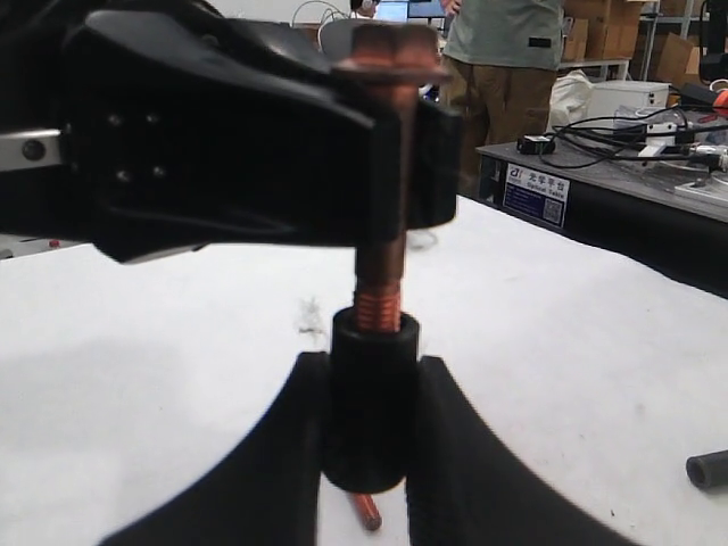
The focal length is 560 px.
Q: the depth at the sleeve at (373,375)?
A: Around 0.117 meters.
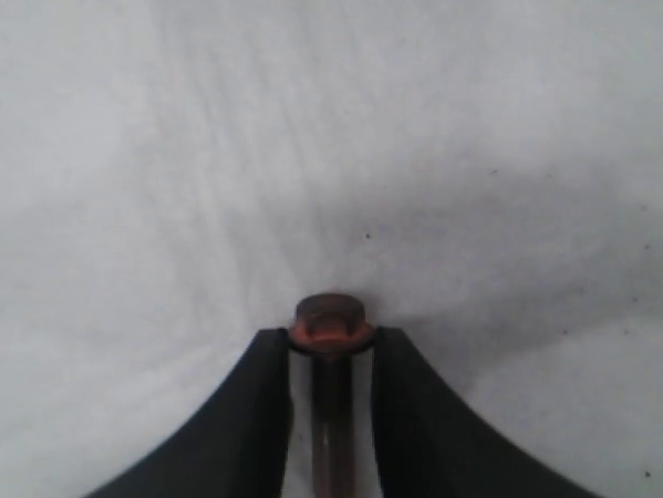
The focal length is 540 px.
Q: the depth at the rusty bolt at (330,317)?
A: Around 0.113 meters.
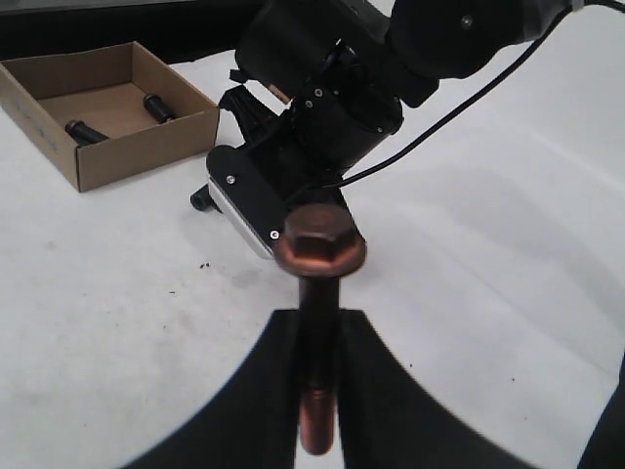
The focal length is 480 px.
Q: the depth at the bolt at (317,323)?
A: Around 0.104 meters.
